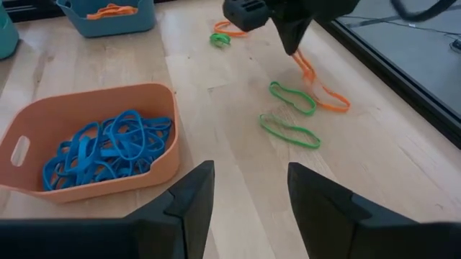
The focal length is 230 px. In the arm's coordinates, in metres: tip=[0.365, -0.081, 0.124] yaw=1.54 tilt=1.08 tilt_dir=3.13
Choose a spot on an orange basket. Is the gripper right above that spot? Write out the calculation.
Orange basket: at (47, 122)
Going straight down, the gripper lands at: (249, 246)
Gap right in the image ≈ -0.212 m
Gap up in the image ≈ 0.112 m
Image right, in the arm's axes = (cos(yaw), sin(yaw)) = (cos(1.54), sin(1.54)) = (0.031, 1.000)
Image up, in the arm's axes = (-sin(yaw), cos(yaw)) = (-1.000, 0.031)
Move = gap right × image right + gap up × image up = -0.212 × (0.031, 1.000) + 0.112 × (-1.000, 0.031) = (-0.119, -0.209) m
New position = tip + move = (0.365, -0.081) + (-0.119, -0.209) = (0.246, -0.290) m
Length of the move = √((-0.119)² + (-0.209)²) = 0.241 m
Lined up (within 0.02 m)? 0.241 ≥ 0.02, so no
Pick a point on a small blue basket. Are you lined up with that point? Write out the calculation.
Small blue basket: at (125, 24)
Going straight down, the gripper lands at: (249, 246)
Gap right in the image ≈ -0.203 m
Gap up in the image ≈ 0.357 m
Image right, in the arm's axes = (cos(yaw), sin(yaw)) = (cos(1.54), sin(1.54)) = (0.031, 1.000)
Image up, in the arm's axes = (-sin(yaw), cos(yaw)) = (-1.000, 0.031)
Move = gap right × image right + gap up × image up = -0.203 × (0.031, 1.000) + 0.357 × (-1.000, 0.031) = (-0.363, -0.192) m
New position = tip + move = (0.365, -0.081) + (-0.363, -0.192) = (0.002, -0.273) m
Length of the move = √((-0.363)² + (-0.192)²) = 0.411 m
Lined up (within 0.02 m)? 0.411 ≥ 0.02, so no
